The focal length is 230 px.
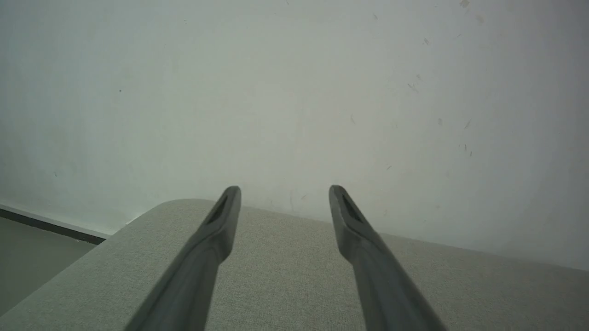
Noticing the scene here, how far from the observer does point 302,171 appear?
2.037ft

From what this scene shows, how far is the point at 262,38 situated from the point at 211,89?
0.597 feet

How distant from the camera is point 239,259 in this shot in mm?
349

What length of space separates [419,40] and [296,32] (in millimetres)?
275

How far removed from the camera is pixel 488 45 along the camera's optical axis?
467mm

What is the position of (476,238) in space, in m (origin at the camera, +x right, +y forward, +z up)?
(0.506, 0.604, -0.214)

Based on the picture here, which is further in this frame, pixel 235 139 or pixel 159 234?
pixel 235 139

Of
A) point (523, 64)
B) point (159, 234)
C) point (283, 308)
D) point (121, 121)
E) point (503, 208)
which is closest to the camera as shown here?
point (283, 308)

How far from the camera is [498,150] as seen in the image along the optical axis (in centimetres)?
52.7

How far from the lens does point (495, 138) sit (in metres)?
0.52

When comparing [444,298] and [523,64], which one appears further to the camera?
[523,64]

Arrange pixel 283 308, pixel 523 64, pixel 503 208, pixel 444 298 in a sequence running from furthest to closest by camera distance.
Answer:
pixel 503 208 → pixel 523 64 → pixel 444 298 → pixel 283 308

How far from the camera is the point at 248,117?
1.963ft

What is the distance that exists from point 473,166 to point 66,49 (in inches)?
44.89

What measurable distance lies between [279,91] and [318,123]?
12.7 centimetres

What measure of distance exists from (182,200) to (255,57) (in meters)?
0.40

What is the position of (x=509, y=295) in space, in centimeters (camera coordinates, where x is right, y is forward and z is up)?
(35.0, 34.4, -21.7)

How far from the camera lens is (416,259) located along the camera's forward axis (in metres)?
0.41

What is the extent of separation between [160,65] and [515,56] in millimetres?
842

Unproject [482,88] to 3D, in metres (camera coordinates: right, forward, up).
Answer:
(0.428, 0.493, 0.162)

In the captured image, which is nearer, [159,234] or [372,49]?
[159,234]

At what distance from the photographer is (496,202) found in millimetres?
566

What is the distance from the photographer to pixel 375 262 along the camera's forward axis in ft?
0.21
